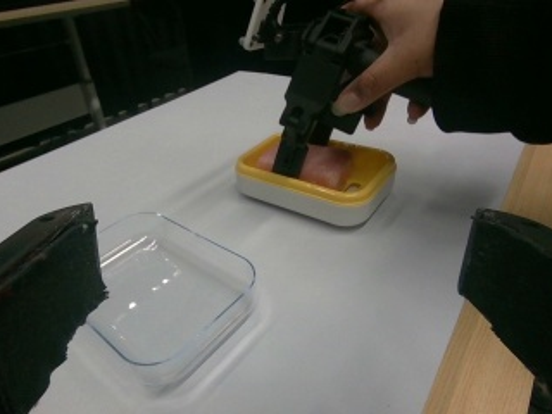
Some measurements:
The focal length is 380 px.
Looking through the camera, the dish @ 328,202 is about 11.9 in away.
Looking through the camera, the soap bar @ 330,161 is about 13.1 in away.
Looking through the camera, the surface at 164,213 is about 13.6 in away.
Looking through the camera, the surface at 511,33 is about 8.5 in away.
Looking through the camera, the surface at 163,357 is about 8.6 in away.
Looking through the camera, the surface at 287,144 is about 11.8 in away.
